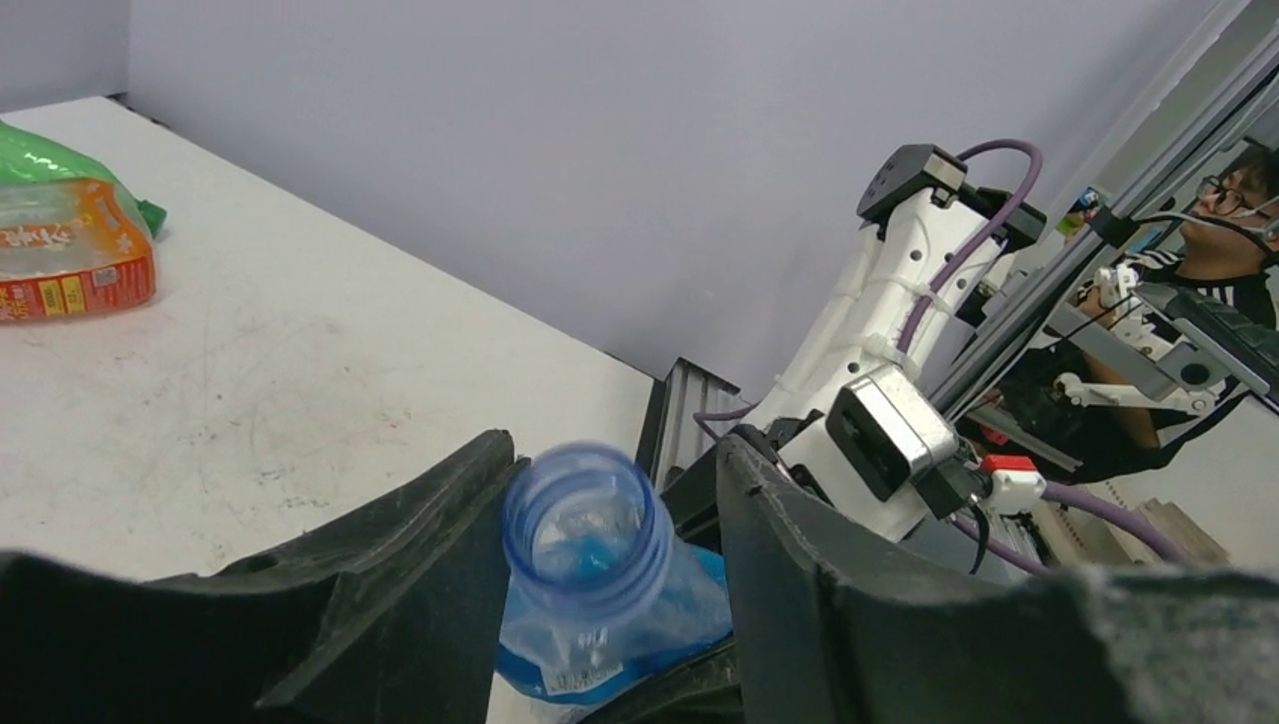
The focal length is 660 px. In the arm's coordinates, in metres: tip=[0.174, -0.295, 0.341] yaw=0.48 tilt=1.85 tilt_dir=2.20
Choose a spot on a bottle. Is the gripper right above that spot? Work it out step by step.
Bottle: pixel (619, 592)
Going straight down, the gripper lands: below the image
Error right in the image ≈ 0.007 m
Error up in the image ≈ -0.032 m (as if seen from straight overhead; perspective puts the point's pixel above the landing spot)
Image right, in the arm's axes = (cos(yaw), sin(yaw)) = (cos(0.48), sin(0.48)) = (0.887, 0.462)
Image up, in the arm's axes = (-sin(yaw), cos(yaw)) = (-0.462, 0.887)
Move = error right · image right + error up · image up = 0.007 · (0.887, 0.462) + (-0.032) · (-0.462, 0.887) = (0.021, -0.025) m
New position = tip + move = (0.174, -0.295) + (0.021, -0.025) = (0.195, -0.320) m
Distance to move = √(0.021² + (-0.025)²) = 0.033 m
Lined up (within 0.02 m)? 0.033 ≥ 0.02, so no
